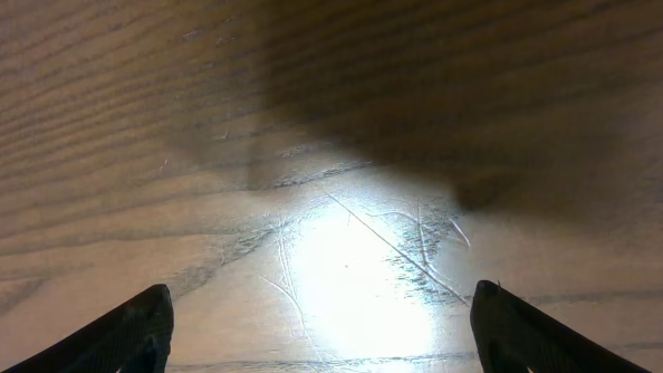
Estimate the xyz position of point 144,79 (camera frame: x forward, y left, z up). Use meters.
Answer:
(0.122, 0.065, 0.037)

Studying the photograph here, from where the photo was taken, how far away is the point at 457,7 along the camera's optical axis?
103mm

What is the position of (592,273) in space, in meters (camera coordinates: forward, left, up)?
(0.122, -0.086, -0.029)

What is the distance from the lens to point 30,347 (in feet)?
0.56

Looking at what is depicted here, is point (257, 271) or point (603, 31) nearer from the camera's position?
point (603, 31)

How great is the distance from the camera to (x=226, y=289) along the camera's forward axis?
14.4 cm

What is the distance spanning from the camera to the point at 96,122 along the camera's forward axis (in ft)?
0.42

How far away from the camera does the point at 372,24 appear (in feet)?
0.35

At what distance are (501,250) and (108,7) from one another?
154 millimetres

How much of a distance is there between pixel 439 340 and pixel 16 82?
185 mm

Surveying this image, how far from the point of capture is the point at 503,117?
0.11m

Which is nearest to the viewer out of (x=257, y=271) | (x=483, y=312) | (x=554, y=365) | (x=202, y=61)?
(x=554, y=365)

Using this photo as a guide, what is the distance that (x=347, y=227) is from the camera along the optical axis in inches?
5.07

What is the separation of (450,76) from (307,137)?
0.158ft

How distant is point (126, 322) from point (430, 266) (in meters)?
0.10

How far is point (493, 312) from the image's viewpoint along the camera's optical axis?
8.3 cm

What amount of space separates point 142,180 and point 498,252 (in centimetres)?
13.0

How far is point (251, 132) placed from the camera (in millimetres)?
123

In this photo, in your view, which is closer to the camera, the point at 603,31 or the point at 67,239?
the point at 603,31

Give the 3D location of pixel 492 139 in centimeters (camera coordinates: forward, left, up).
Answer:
(11.3, -5.0, 1.5)

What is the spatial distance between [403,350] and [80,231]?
0.14 metres

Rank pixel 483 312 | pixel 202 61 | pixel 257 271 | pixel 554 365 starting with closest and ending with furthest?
pixel 554 365 < pixel 483 312 < pixel 202 61 < pixel 257 271
